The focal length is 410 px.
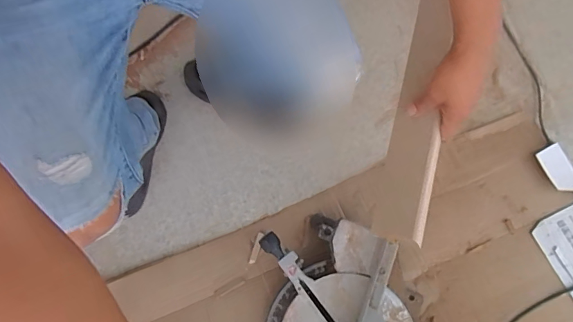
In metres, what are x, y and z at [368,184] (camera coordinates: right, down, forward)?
(0.188, 0.055, 0.932)

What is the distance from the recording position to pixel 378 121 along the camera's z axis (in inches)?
38.69

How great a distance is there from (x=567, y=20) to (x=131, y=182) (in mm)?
1174

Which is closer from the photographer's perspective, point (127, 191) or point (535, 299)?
point (127, 191)

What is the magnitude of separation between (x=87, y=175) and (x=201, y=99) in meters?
0.52

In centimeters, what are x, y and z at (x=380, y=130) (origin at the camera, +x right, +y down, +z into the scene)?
(22.5, -7.4, 97.7)

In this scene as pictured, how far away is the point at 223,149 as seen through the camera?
3.098 ft

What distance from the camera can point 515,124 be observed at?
3.161 ft

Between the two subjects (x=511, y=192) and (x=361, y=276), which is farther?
(x=511, y=192)

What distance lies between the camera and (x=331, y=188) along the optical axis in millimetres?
930

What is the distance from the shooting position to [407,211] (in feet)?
2.95

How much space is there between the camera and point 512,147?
94.7 cm

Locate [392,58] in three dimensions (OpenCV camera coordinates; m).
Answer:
(0.270, -0.261, 1.031)

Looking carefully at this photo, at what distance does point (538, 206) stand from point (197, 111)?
0.80m

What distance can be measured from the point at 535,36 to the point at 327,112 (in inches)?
23.77

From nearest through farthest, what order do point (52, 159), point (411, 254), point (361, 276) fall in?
point (52, 159) → point (361, 276) → point (411, 254)

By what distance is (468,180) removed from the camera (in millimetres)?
935

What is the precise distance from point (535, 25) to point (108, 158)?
43.90 inches

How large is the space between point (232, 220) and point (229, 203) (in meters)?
0.04

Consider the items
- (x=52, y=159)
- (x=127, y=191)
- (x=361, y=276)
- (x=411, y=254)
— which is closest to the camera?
(x=52, y=159)

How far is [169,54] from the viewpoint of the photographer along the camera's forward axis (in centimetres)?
102.1

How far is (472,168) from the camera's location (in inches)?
37.10

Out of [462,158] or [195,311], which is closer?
[195,311]
